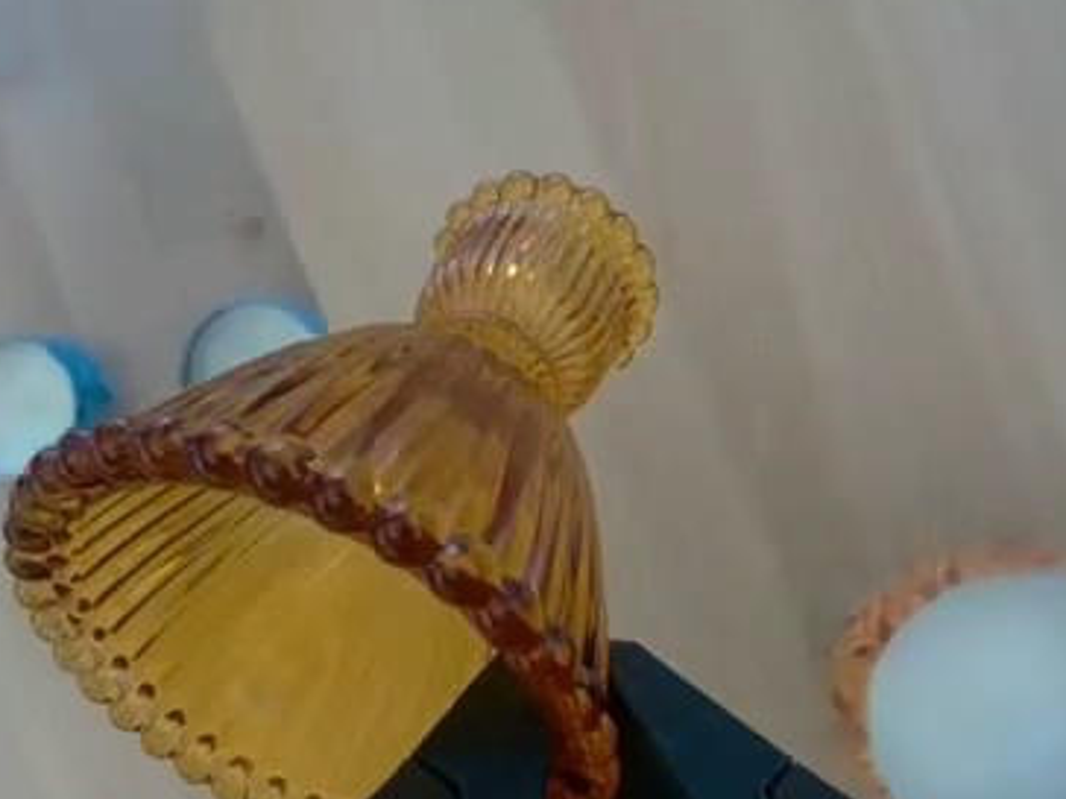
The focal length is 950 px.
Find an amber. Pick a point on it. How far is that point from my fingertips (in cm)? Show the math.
Where the fingertips would meet: pixel (565, 685), depth ≈ 11.0 cm
Amber: pixel (282, 554), depth ≈ 13.1 cm
Forward = object depth − fingertip depth = 13.1 − 11.0 = 2.1 cm
Right of the fingertips ≈ -3.7 cm
Down from the fingertips ≈ -1.4 cm
Total distance = √(forward² + right² + down²) = √(2.1² + (-3.7)² + (-1.4)²) = 4.5 cm
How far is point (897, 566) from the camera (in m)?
0.210
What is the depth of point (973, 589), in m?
0.176
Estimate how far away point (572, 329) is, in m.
0.135
